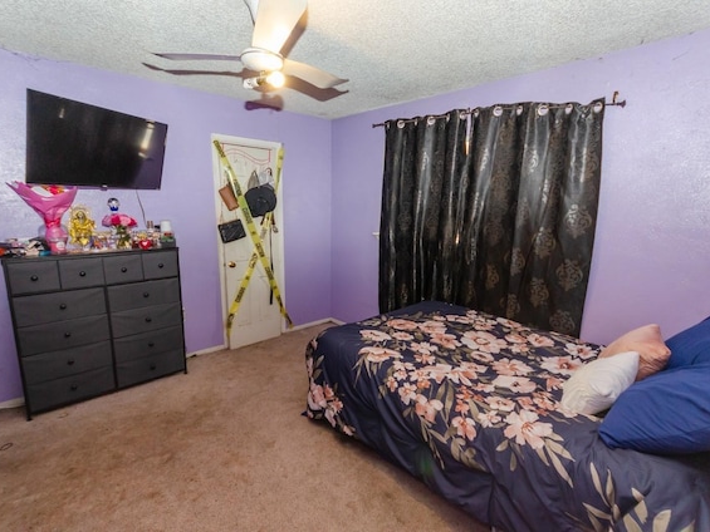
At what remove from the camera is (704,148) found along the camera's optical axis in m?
2.04

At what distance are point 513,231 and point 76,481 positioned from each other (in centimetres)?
325

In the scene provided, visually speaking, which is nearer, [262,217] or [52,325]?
[52,325]

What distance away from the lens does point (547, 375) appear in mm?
1865

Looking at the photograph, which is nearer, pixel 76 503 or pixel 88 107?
pixel 76 503

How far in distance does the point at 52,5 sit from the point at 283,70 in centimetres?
123

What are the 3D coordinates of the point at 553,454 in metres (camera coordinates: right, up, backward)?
(0.76, -0.72, -1.34)

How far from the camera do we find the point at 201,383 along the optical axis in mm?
2911

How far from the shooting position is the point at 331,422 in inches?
86.9

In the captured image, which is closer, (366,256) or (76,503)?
(76,503)

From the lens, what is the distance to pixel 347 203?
13.4ft

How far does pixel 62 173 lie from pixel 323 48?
2.09m

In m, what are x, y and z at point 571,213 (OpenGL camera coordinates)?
(1.53, 0.37, -2.48)

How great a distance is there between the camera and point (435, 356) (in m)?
2.04

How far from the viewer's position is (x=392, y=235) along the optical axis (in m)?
3.50

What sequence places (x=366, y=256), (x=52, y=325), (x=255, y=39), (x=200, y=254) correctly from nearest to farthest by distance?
(x=255, y=39) < (x=52, y=325) < (x=200, y=254) < (x=366, y=256)

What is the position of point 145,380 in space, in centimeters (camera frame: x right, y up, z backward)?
(-174, -96, -283)

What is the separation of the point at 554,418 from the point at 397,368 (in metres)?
0.74

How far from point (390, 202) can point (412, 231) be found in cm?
38

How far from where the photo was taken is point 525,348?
220 centimetres

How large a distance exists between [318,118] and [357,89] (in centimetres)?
109

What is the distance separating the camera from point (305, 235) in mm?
4141

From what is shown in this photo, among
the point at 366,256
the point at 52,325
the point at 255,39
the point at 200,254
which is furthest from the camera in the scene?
the point at 366,256
